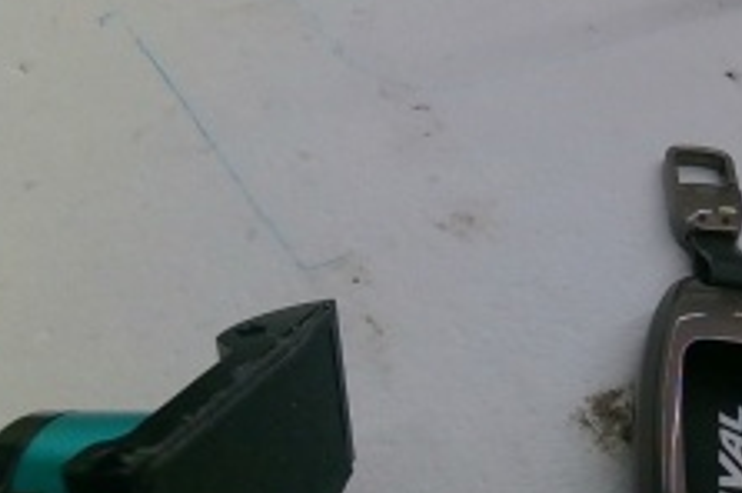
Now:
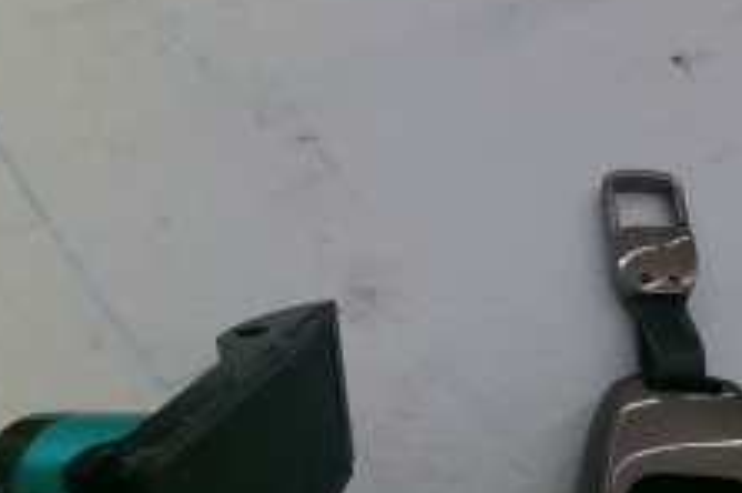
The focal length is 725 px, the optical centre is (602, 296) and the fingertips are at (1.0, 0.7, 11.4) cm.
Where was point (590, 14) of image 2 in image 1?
[656, 38]
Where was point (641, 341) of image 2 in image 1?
[697, 263]
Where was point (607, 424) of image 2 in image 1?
[668, 312]
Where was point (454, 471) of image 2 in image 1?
[536, 349]
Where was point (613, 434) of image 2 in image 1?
[673, 318]
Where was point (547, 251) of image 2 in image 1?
[617, 201]
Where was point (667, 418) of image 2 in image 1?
[719, 303]
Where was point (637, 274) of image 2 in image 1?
[695, 215]
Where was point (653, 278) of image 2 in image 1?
[709, 218]
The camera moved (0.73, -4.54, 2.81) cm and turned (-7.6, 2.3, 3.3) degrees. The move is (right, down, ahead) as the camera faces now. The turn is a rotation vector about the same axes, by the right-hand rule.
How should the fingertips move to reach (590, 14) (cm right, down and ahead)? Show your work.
In image 1: (656, 38)
Lens distortion: small
Corrected for the turn = (656, 38) rotated by (7.6, -2.3, -3.3) degrees = (610, -78)
Disparity in y = -78 - 14 = -92 px
Pixels from centre = -78 - 296 = -374 px
Depth = (focal length * move down - pixels from centre * move ahead) / disparity = (725 * (-4.54) - (-374) * 2.81) / (-92) = (-3291.5 - (-1050.94)) / (-92) = -2240.56 / (-92) = 24.4 cm
Right of the camera = (x - centre x) * depth / focal length = (590 - 602) * 24.4 / 725 = -0.4 cm
Down from the camera = (y - centre y) * depth / focal length = (14 - 296) * 24.4 / 725 = -9.5 cm
From the fingertips = (right, down, depth) - fingertips = (-0.4, -9.5, 24.4) - (1.0, 0.7, 11.4) = (-1.4, -10.2, 13.0) cm
Between the fingers? no
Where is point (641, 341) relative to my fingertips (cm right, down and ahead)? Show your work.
In image 1: (697, 263)
Lens distortion: small
Corrected for the turn = (697, 263) rotated by (7.6, -2.3, -3.3) degrees = (664, 161)
Disparity in y = 161 - 341 = -180 px
Pixels from centre = 161 - 296 = -135 px
Depth = (focal length * move down - pixels from centre * move ahead) / disparity = (725 * (-4.54) - (-135) * 2.81) / (-180) = (-3291.5 - (-379.35)) / (-180) = -2912.15 / (-180) = 16.2 cm
Right of the camera = (x - centre x) * depth / focal length = (641 - 602) * 16.2 / 725 = 0.9 cm
Down from the camera = (y - centre y) * depth / focal length = (341 - 296) * 16.2 / 725 = 1.0 cm
From the fingertips = (right, down, depth) - fingertips = (0.9, 1.0, 16.2) - (1.0, 0.7, 11.4) = (-0.1, 0.3, 4.8) cm
Between the fingers? no
